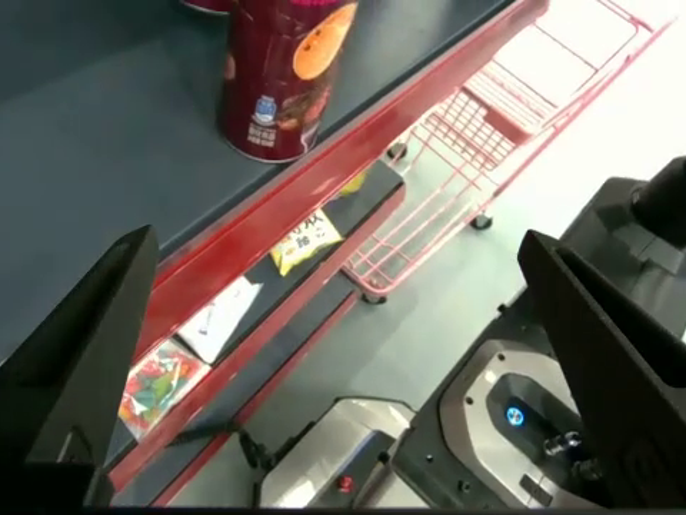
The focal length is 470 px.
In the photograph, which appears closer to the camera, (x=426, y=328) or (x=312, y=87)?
(x=312, y=87)

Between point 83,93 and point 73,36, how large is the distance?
5.2 cm

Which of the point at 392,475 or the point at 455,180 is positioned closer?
the point at 392,475

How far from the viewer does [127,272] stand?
10.3 cm

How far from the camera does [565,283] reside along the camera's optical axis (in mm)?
113

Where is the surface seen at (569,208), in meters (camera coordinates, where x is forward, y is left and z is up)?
(1.898, -0.868, 0.188)

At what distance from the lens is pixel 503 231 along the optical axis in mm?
1721

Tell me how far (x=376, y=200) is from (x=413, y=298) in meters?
0.643

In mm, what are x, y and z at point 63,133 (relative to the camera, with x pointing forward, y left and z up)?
(262, 162, 72)

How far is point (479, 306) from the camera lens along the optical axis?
1.533m

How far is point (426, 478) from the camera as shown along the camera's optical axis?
0.383 metres

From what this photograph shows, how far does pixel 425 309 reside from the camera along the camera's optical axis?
1.454 meters

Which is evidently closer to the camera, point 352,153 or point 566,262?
point 566,262

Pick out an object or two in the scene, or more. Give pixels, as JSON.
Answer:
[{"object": "pink wire cart", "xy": [492, 143]}]

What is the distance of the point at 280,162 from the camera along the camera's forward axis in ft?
0.976

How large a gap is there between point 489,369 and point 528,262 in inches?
13.06

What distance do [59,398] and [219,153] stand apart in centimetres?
23.3

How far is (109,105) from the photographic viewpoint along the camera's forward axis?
28.2 centimetres
